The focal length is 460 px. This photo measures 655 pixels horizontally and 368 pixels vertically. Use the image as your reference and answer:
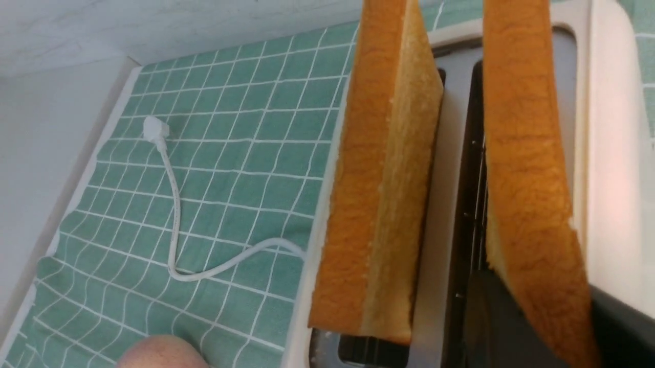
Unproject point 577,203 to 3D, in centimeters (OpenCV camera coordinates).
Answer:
(7.5, 0.4, 14.6)

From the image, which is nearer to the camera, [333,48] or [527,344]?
[527,344]

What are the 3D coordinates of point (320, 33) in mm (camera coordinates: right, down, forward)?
(-21, -193, 566)

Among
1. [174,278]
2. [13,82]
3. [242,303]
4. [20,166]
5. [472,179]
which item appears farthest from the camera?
[13,82]

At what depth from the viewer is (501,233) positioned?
3.77 inches

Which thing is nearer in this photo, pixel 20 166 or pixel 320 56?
pixel 320 56

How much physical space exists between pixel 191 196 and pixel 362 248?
493mm

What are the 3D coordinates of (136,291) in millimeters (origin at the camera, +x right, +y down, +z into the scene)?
(-236, 117, 548)

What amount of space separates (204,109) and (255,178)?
18.7 cm

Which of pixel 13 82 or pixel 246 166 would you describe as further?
pixel 13 82

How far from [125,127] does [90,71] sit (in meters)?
0.329

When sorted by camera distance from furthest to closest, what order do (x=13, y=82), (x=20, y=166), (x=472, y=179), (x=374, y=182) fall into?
(x=13, y=82) > (x=20, y=166) > (x=472, y=179) > (x=374, y=182)

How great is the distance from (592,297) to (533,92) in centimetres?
4.4

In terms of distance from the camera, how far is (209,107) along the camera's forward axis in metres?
0.640

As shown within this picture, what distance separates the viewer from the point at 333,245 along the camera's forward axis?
11.9 centimetres

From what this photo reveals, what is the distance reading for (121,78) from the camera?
884mm

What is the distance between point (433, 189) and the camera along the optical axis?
0.591ft

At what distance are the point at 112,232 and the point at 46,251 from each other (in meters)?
0.185

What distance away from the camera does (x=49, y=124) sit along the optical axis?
99.4 cm

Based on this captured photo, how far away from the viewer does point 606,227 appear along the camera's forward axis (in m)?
0.145

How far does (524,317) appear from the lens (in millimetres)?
89

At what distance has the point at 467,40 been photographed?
0.196 m

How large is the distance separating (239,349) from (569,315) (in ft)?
1.247
